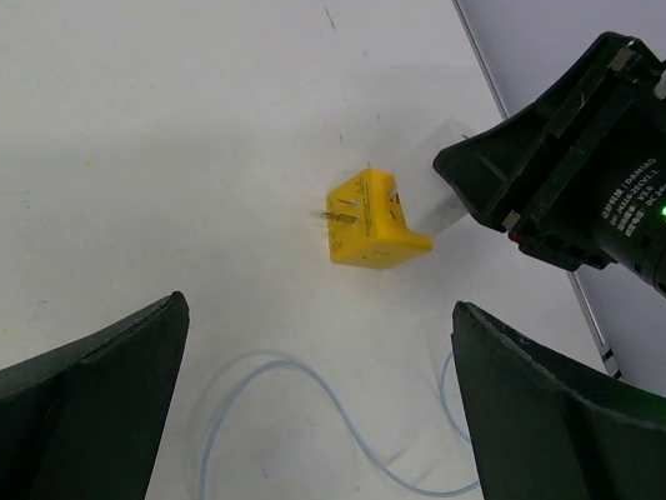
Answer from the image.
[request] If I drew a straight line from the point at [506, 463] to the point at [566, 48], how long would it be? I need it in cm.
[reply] 66.0 centimetres
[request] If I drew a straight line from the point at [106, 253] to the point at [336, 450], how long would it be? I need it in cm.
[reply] 20.3 centimetres
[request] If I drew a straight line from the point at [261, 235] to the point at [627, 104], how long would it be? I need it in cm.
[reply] 24.3 centimetres
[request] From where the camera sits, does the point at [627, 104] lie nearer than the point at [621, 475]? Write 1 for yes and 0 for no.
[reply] 0
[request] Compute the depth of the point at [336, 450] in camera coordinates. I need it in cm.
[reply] 34.3 centimetres
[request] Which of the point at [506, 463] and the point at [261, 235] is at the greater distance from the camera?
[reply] the point at [261, 235]
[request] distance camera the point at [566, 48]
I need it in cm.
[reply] 62.3 centimetres
